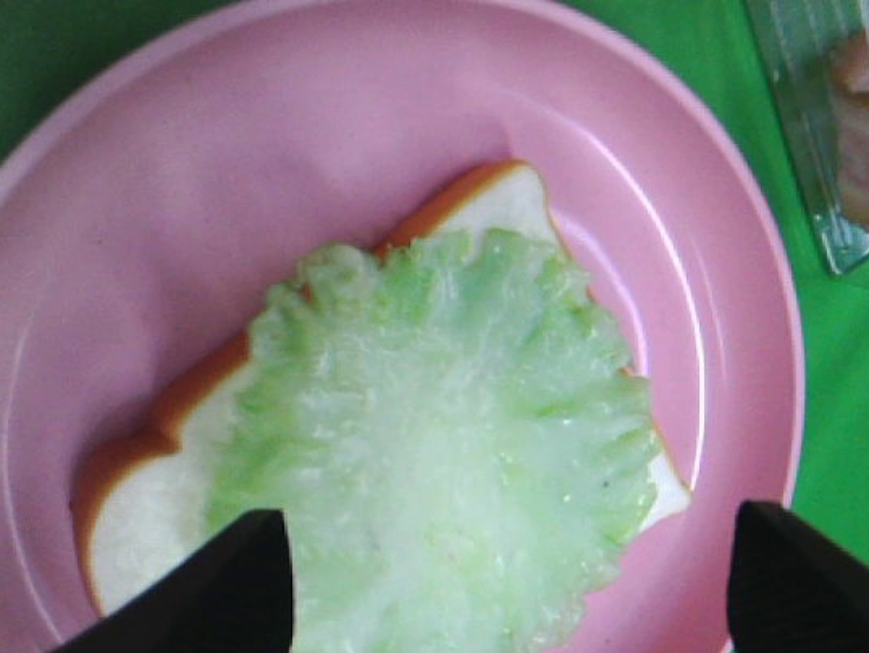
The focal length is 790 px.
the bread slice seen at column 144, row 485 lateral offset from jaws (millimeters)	73 left
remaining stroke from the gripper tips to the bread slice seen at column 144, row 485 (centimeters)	4.1
